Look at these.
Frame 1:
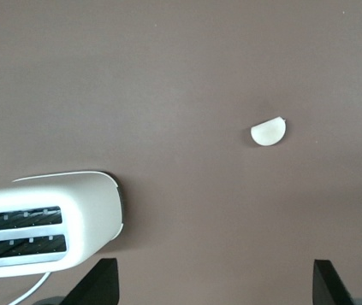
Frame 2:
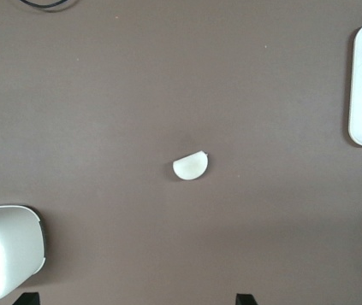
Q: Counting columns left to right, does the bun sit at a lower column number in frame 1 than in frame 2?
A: no
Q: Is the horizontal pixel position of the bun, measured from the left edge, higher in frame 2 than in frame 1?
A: no
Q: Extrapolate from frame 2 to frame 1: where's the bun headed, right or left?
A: right
